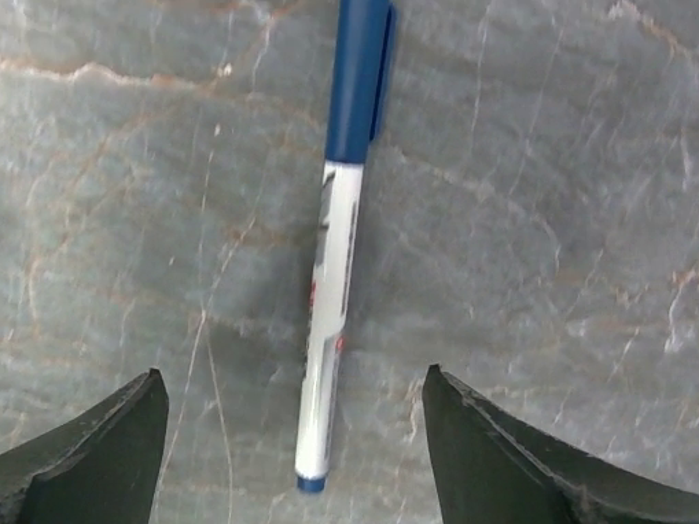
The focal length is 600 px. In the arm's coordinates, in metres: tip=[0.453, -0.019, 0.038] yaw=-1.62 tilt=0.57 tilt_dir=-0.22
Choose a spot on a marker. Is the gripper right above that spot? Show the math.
Marker: at (334, 275)
Where the gripper would land: (286, 342)
Error right in the image ≈ 0.013 m
Error up in the image ≈ 0.024 m
Image right, in the arm's axes = (cos(yaw), sin(yaw)) = (cos(-1.62), sin(-1.62)) = (-0.049, -0.999)
Image up, in the arm's axes = (-sin(yaw), cos(yaw)) = (0.999, -0.049)
Move = error right · image right + error up · image up = 0.013 · (-0.049, -0.999) + 0.024 · (0.999, -0.049) = (0.023, -0.014) m
Target = tip + move = (0.453, -0.019) + (0.023, -0.014) = (0.476, -0.033) m
Distance to move = √(0.023² + (-0.014)²) = 0.027 m
Lined up (within 0.02 m)? 0.027 ≥ 0.02, so no
